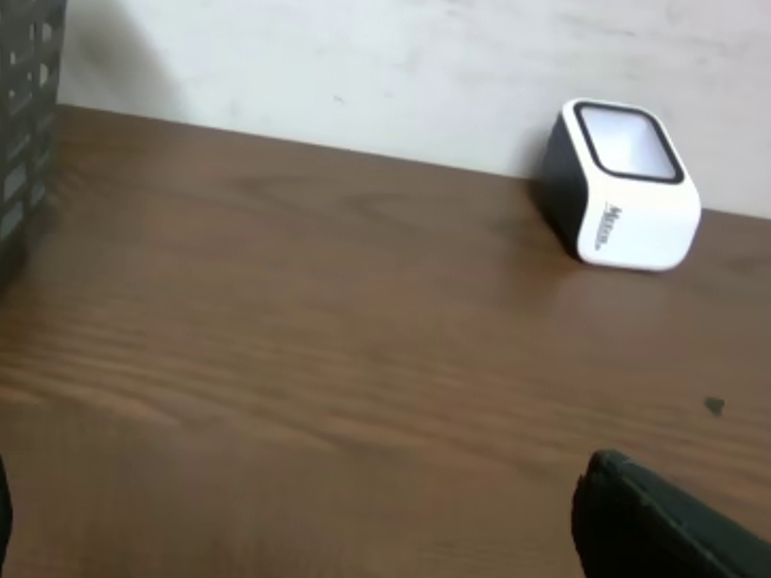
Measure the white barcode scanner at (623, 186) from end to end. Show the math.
True span ≈ 12.8 cm
Edges: (535, 174), (699, 198)
Span in pixels = sqrt((699 - 535)^2 + (198 - 174)^2) = 166 px
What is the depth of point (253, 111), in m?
0.610
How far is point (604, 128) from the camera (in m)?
0.520
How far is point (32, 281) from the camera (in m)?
0.390
